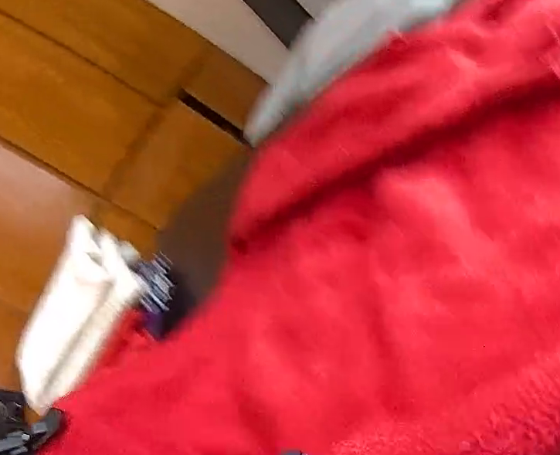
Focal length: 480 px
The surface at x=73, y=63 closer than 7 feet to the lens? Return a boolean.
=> True
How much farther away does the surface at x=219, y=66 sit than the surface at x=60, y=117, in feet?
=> 1.2 feet.
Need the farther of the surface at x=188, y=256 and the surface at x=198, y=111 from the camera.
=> The surface at x=198, y=111.
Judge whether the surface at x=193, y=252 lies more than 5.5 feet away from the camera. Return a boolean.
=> False
